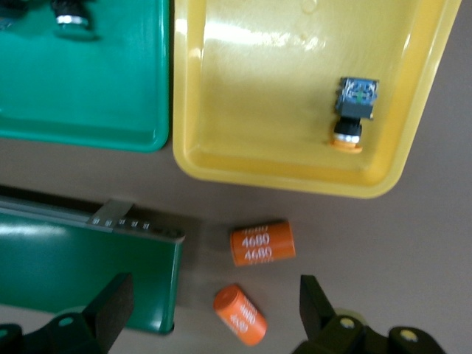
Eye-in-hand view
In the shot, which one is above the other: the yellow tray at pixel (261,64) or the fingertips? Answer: the yellow tray at pixel (261,64)
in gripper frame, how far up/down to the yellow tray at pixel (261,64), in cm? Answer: up by 16.7 cm
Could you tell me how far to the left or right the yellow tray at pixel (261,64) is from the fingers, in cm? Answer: right by 3.8 cm
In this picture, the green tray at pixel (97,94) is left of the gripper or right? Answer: left
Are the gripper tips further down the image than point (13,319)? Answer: nope
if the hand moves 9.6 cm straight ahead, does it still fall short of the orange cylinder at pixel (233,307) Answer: yep
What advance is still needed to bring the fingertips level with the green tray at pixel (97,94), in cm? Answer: roughly 19.4 cm
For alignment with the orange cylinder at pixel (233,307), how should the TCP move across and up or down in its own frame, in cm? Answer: right by 0.7 cm and down by 15.1 cm
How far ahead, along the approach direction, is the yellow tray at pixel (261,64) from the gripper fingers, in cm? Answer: roughly 17.1 cm
